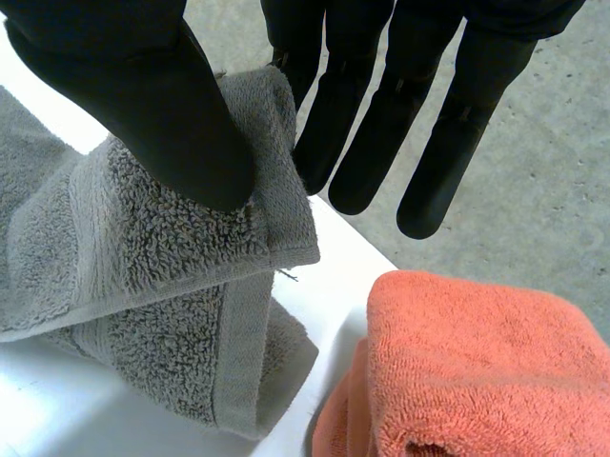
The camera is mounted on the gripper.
Can you estimate how far point column 289, row 415 is from point column 506, row 193 (metres)? Round it. 0.46
what depth is point column 443, row 232 at
I need it in metres. Round it. 0.61
I want the one farther from the camera, point column 510, row 308 or point column 608, row 179. point column 608, row 179
Which is further off, point column 289, row 415 or point column 141, row 427? point column 289, row 415
Compute the norm of the vector from point column 518, row 289 to point column 510, row 308. I need it in metres. Round it. 0.04
Which one is less deep in the scene, point column 506, row 193 or point column 518, row 289? point column 518, row 289
